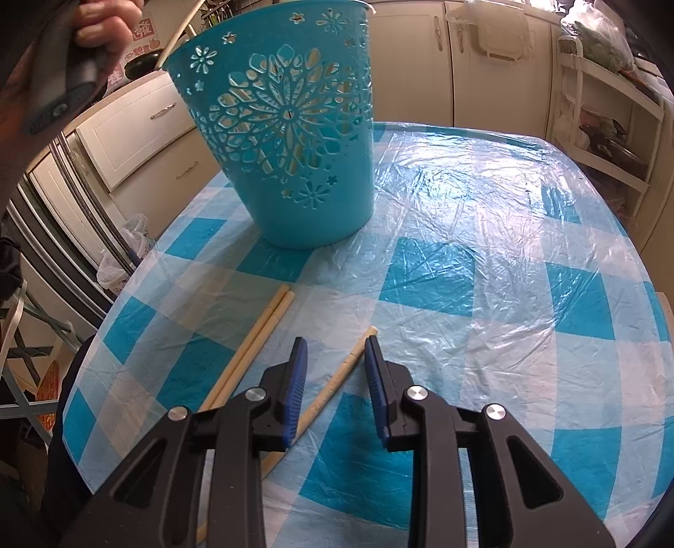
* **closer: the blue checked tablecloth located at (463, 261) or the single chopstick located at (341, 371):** the single chopstick
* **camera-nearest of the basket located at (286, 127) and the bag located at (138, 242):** the basket
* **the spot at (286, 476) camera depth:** 3.6 inches
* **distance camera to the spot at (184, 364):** 5.5 inches
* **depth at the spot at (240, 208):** 9.6 inches
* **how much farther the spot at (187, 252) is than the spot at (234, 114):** 4.5 inches
